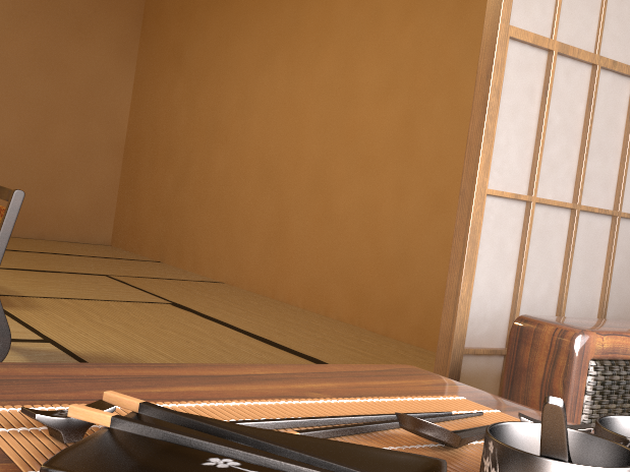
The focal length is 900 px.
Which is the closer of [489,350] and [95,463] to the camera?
[95,463]

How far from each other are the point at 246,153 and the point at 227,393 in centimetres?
525

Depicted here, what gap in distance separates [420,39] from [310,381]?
3.99 m

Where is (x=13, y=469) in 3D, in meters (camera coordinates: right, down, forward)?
(-0.15, 0.11, 0.45)

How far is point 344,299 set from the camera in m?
4.86

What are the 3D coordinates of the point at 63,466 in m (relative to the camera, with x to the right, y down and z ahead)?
(-0.11, 0.10, 0.42)

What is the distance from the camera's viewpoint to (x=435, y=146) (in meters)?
4.38

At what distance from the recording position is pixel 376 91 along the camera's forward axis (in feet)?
15.8

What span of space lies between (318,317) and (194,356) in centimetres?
159

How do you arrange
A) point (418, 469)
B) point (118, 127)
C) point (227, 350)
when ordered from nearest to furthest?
point (418, 469)
point (227, 350)
point (118, 127)

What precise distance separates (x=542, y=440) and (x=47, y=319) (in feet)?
11.4

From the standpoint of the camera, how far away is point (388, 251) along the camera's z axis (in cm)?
460

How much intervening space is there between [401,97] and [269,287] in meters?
1.53

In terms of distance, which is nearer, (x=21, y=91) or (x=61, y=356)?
(x=61, y=356)

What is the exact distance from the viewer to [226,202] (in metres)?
6.01

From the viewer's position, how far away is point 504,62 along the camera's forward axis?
5.30ft

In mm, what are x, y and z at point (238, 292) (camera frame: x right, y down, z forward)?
(-463, 342, 5529)

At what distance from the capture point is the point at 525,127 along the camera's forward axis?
3.20 m

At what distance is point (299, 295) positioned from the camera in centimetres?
522

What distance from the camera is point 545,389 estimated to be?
1.20 metres

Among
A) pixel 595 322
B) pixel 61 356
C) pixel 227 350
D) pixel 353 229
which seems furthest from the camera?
pixel 353 229

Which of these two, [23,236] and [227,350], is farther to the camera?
[23,236]

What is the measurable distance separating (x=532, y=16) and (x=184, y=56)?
395cm
